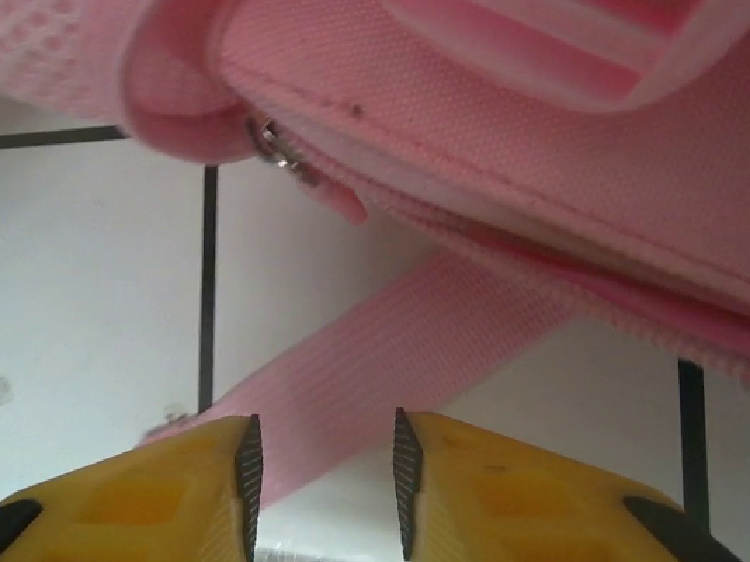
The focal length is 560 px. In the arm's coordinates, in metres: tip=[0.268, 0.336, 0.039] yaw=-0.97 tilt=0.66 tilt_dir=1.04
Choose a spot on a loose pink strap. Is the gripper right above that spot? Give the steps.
Loose pink strap: pixel (429, 346)
Where the gripper would land: (364, 416)
Gap right in the image ~ 0.014 m
Gap up in the image ~ 0.015 m
Image right, in the arm's axes = (cos(yaw), sin(yaw)) = (cos(-0.97), sin(-0.97)) = (0.565, -0.825)
Image up, in the arm's axes = (-sin(yaw), cos(yaw)) = (0.825, 0.565)
Move = gap right * image right + gap up * image up = 0.014 * (0.565, -0.825) + 0.015 * (0.825, 0.565) = (0.020, -0.003) m
Target = tip + move = (0.268, 0.336) + (0.020, -0.003) = (0.288, 0.333) m
Length of the move = sqrt(0.020**2 + (-0.003)**2) = 0.02022 m
Lined up (within 0.02 m)? 0.02022 >= 0.02, so no
